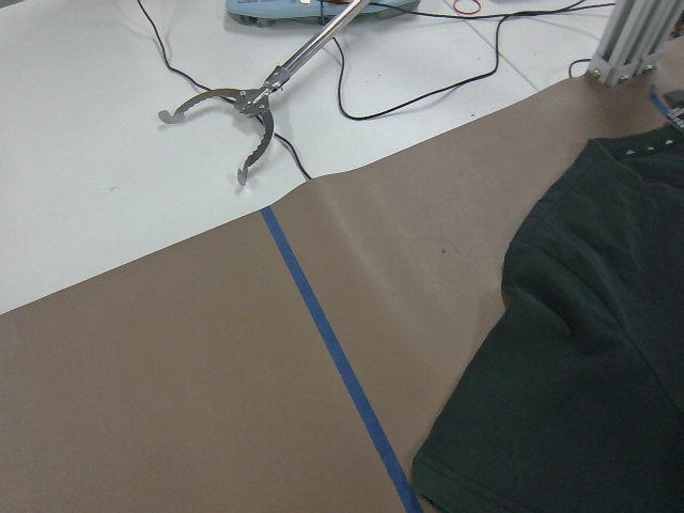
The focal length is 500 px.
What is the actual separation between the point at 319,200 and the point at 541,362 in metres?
0.230

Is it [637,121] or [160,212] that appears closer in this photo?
[637,121]

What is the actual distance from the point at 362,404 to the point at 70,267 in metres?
0.388

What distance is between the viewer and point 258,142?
0.642m

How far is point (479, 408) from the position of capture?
0.353m

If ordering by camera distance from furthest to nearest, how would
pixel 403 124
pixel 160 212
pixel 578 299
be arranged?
pixel 403 124
pixel 160 212
pixel 578 299

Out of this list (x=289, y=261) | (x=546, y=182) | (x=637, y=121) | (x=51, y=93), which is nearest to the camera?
(x=289, y=261)

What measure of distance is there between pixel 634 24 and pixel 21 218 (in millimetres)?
686

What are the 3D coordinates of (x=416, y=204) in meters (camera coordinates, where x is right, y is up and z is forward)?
(0.067, 0.049, 0.449)

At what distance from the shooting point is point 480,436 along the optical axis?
0.344 meters

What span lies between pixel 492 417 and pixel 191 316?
243 millimetres

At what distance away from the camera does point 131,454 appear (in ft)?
1.160

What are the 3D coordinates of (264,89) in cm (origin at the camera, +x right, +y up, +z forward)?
(-10.2, 22.3, 65.2)

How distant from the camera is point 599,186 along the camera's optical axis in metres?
0.440

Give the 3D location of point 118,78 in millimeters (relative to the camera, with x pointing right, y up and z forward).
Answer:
(-326, 263, 721)

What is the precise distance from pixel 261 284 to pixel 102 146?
381mm

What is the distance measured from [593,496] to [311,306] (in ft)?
0.774

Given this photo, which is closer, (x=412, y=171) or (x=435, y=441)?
(x=435, y=441)

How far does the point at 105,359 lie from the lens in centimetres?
39.1

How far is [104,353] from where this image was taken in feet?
1.291

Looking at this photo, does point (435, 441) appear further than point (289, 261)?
No

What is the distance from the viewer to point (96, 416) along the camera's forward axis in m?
0.369

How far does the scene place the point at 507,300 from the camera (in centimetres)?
39.9
